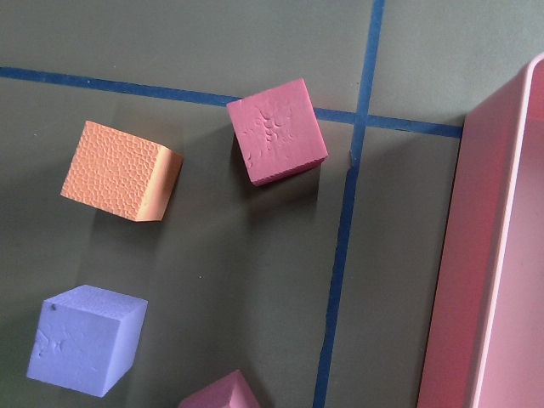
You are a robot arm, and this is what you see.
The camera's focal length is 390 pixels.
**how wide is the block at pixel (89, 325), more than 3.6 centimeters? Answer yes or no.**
yes

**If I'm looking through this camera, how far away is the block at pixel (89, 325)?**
around 290 millimeters

